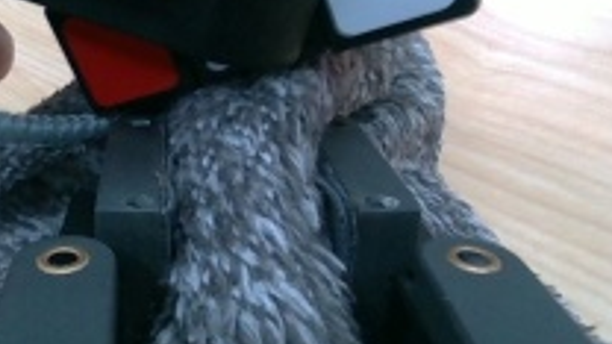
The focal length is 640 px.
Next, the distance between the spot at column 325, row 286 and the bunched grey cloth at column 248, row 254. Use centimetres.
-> 1.0cm.
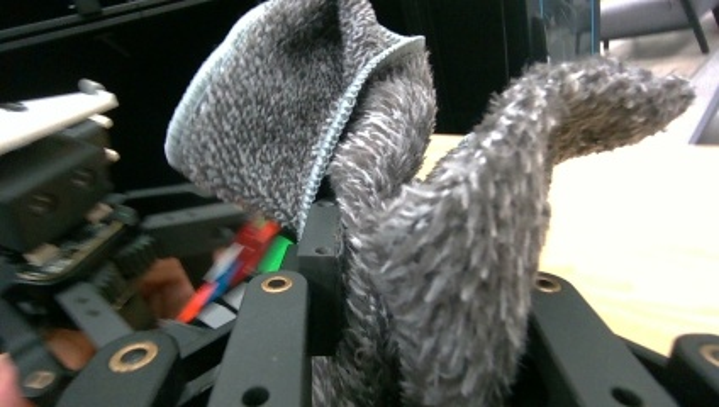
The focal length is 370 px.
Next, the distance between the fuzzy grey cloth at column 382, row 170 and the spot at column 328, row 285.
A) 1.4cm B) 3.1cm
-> B
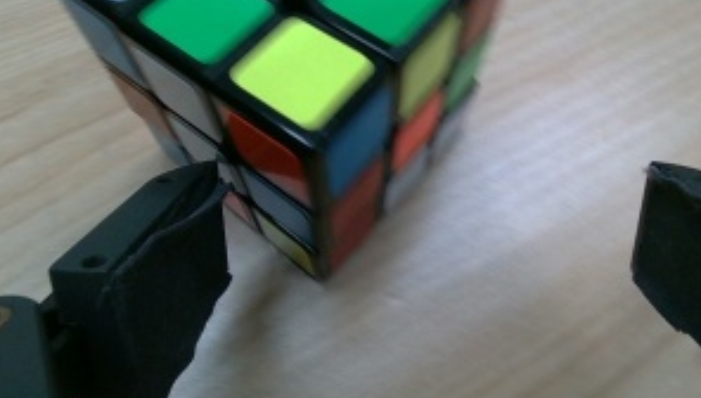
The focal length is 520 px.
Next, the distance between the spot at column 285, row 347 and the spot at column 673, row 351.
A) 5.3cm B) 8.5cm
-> B
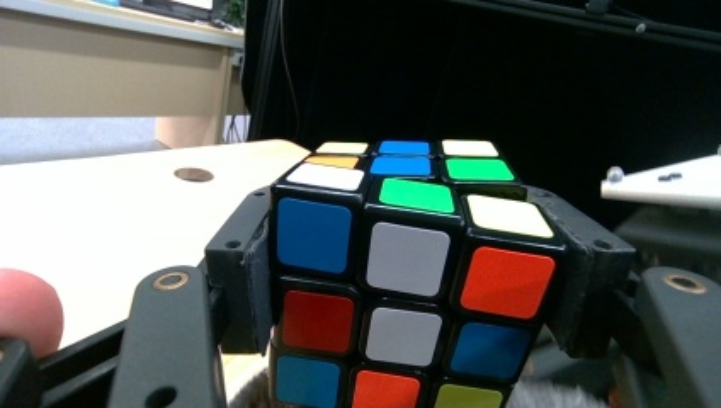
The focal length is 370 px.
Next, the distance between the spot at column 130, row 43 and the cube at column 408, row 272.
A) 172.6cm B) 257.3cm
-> A
